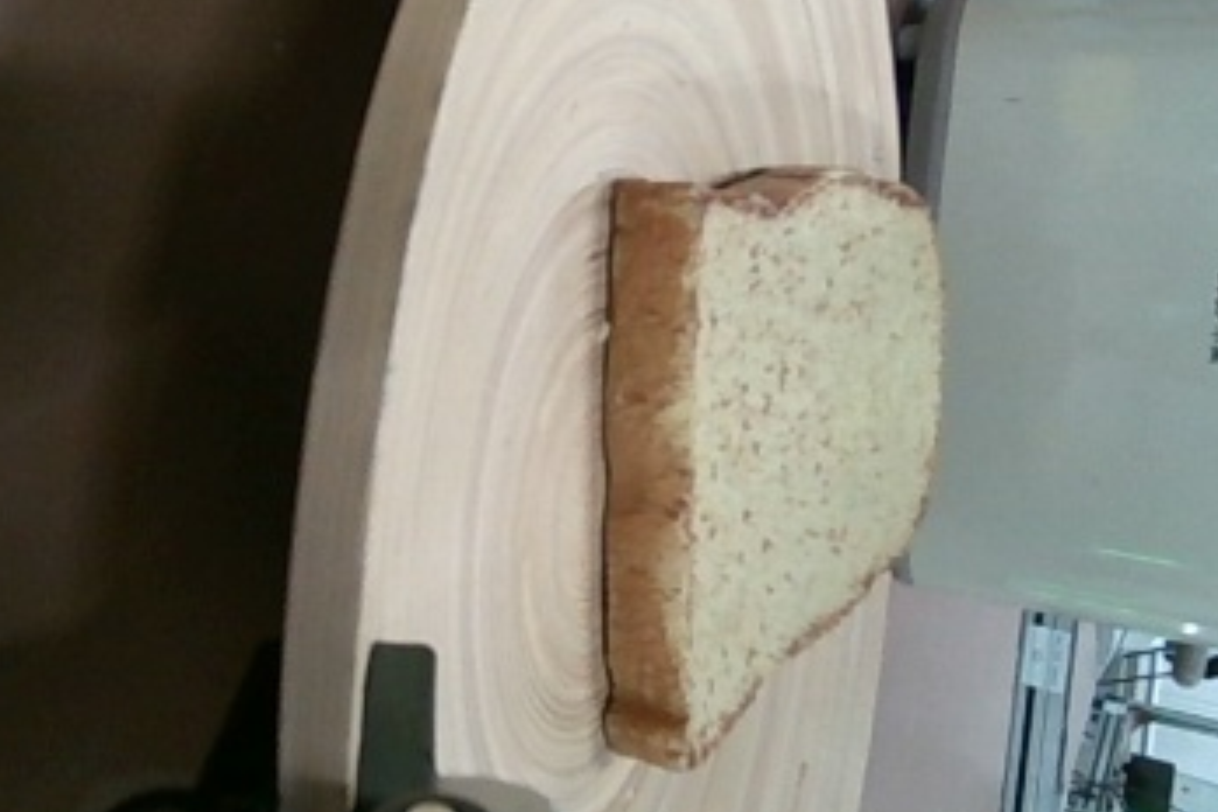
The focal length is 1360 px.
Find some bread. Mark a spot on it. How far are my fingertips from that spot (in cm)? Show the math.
Where the fingertips would meet: pixel (335, 776), depth ≈ 16.4 cm
Bread: pixel (771, 355), depth ≈ 26.9 cm
Ahead = object depth - fingertip depth = 26.9 - 16.4 = 10.5 cm
Right of the fingertips ≈ 8.0 cm
Down from the fingertips ≈ -4.4 cm
Total distance = sqrt(ahead^2 + right^2 + down^2) = sqrt(10.5^2 + 8.0^2 + (-4.4)^2) = 13.9 cm
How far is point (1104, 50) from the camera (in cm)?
49.7
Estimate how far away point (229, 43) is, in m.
0.184
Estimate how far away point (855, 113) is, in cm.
33.9
